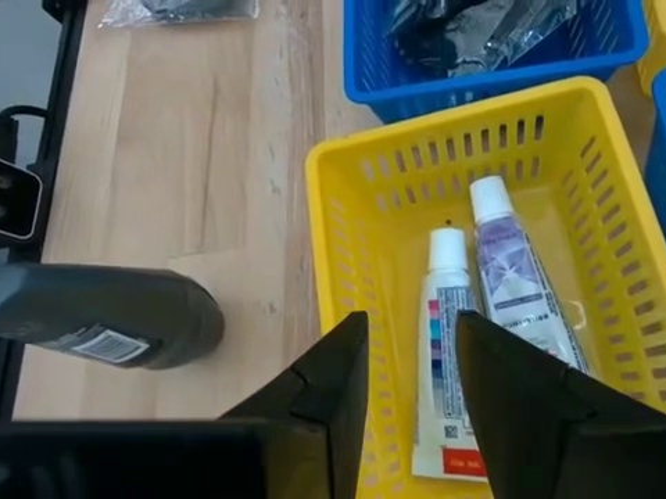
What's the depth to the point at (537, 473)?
6.3 cm.
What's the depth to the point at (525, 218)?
19.9 cm.
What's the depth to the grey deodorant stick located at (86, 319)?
15.5 cm.
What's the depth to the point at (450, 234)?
18.8 cm.
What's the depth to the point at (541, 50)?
19.8 cm.
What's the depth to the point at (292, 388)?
6.7 cm.
